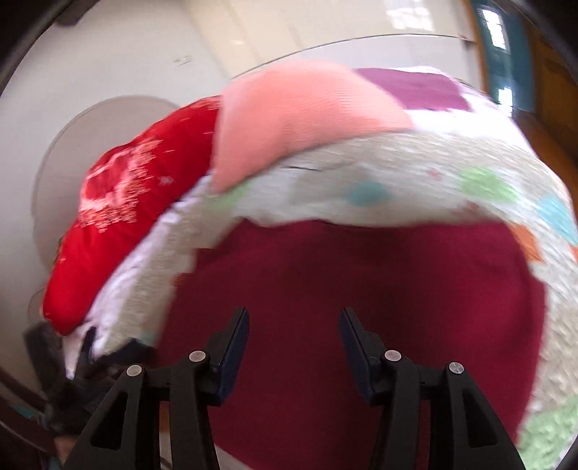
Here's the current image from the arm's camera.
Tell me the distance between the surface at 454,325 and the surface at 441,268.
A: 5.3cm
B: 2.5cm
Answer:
A
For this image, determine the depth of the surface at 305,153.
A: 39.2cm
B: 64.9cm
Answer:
A
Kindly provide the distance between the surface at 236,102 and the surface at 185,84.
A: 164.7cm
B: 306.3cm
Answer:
A
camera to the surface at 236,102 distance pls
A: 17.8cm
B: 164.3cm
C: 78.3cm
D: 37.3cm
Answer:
D
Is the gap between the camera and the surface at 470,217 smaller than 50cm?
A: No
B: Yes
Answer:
B
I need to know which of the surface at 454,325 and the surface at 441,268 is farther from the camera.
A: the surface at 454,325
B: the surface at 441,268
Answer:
B
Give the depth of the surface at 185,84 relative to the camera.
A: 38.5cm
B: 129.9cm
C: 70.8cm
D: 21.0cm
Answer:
B
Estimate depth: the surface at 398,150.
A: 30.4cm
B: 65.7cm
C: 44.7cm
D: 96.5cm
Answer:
A
